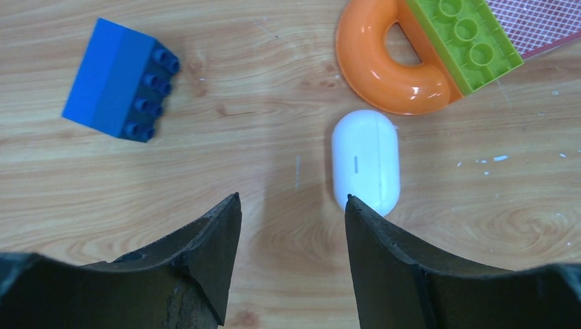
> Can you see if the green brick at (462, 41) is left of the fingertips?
no
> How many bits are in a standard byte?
Eight bits
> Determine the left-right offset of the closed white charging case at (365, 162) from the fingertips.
1.6 inches right
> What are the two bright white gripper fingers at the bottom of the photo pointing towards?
The gripper fingers are black, not white.
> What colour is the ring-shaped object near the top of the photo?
The ring-shaped object is orange.
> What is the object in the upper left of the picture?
It is a blue toy building brick with studs.
